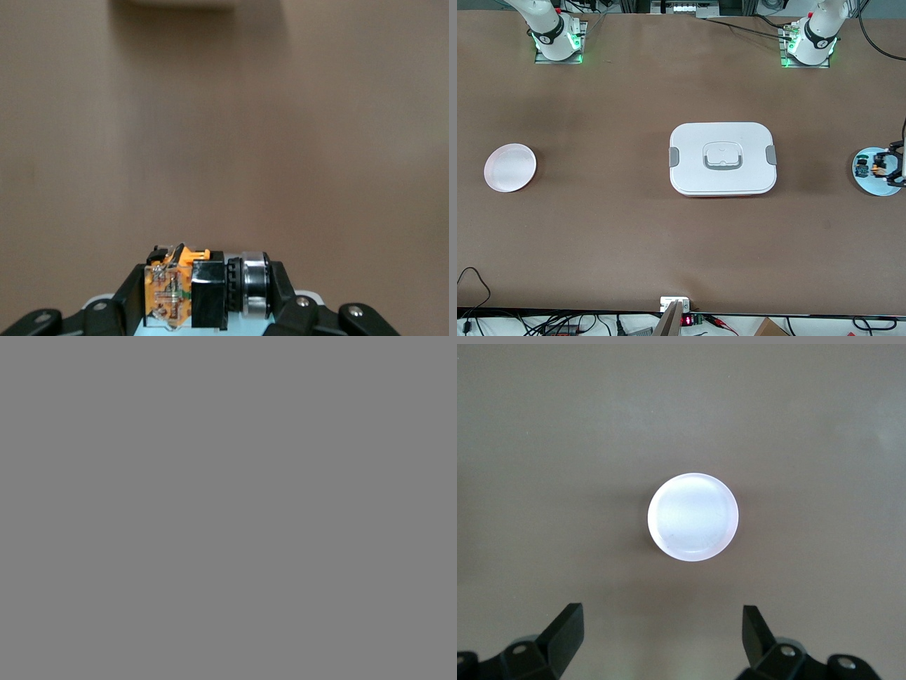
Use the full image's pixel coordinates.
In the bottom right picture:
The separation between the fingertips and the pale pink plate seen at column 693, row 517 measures 0.407m.
